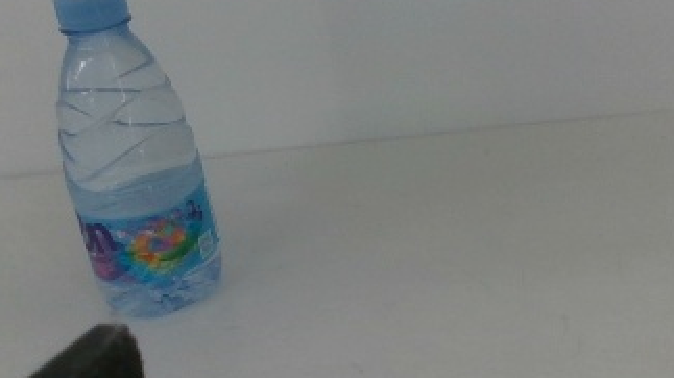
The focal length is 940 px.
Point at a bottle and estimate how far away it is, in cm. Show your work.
Position in the image: (134, 172)
Opposite edges: (63, 168), (191, 129)
Span in the image = √((191 − 63)² + (168 − 129)²) = 134 px
Physical span ≈ 6.3 cm
Depth = focal length × physical span ÷ span in the image = 940 × 6.3 ÷ 134 = 44.2 cm
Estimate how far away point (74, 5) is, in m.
0.425
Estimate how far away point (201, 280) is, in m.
0.484
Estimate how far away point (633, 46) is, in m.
0.623
